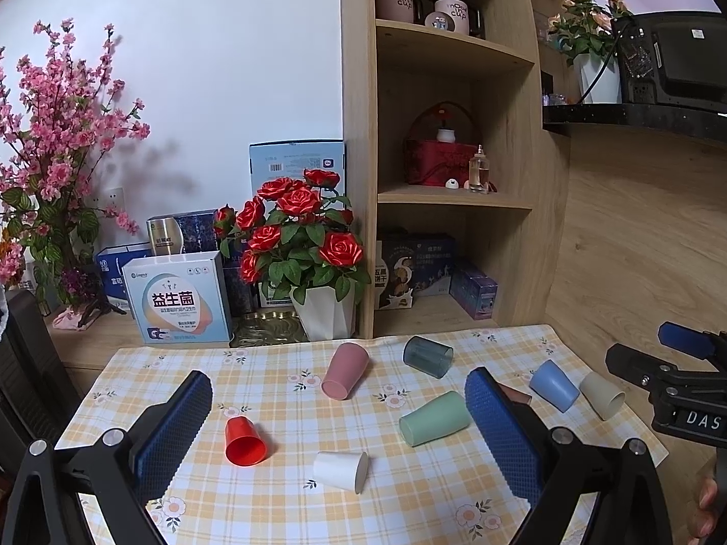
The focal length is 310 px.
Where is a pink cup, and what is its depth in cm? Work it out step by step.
Pixel: (348, 364)
Edges: (329, 364), (359, 378)
Size in the image = √((359 − 329)² + (378 − 364)²) = 33 px
Actual size ≈ 6.5 cm
Distance from the camera = focal length × actual size ÷ size in the image = 310 × 6.5 ÷ 33 = 61.1 cm
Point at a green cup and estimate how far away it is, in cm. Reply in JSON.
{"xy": [444, 414], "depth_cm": 45.2}
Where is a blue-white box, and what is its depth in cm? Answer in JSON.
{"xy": [110, 261], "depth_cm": 86.3}
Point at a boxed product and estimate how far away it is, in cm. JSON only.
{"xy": [178, 299], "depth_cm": 74.1}
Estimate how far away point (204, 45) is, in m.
0.722
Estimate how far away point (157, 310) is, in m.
0.743
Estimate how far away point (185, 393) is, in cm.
9.0
